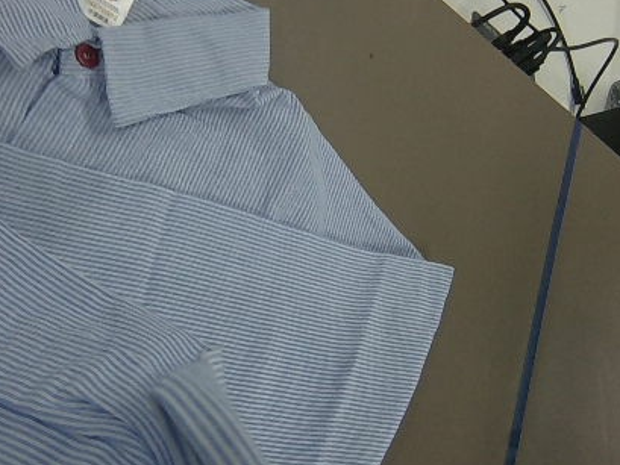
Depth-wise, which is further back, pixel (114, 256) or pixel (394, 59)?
Pixel (394, 59)
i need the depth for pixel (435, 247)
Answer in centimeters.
Roughly 48.1 cm
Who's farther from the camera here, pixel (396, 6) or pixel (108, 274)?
Pixel (396, 6)
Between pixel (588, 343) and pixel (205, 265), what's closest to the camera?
Pixel (205, 265)
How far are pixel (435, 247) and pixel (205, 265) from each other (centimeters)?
Roughly 18.0 cm
